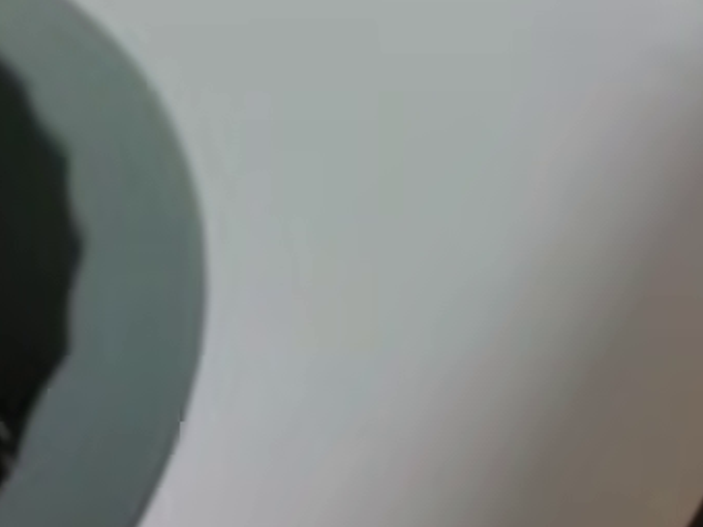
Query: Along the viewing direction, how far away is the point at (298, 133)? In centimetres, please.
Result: 35.7 centimeters
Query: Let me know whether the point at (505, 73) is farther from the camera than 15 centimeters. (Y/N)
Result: Y
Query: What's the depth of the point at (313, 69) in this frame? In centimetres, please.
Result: 37.2 centimeters
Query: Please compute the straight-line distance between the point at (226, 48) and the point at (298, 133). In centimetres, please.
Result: 4.0 centimeters
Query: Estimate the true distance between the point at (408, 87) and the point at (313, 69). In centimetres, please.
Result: 2.9 centimeters
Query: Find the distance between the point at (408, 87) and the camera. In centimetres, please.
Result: 37.0 centimeters
